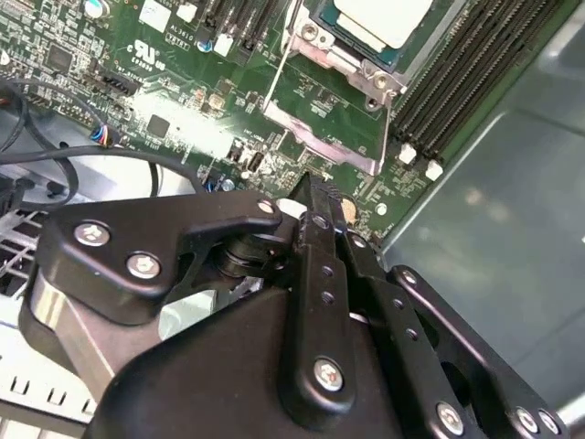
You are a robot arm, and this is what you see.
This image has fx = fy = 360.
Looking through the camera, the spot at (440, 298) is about 11.7 cm away.
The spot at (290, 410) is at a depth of 6.1 cm.
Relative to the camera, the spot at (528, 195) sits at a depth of 16.8 cm.
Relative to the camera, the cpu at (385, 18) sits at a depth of 18.2 cm.
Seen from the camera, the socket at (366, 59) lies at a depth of 19.5 cm.
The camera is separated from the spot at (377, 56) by 19.4 cm.
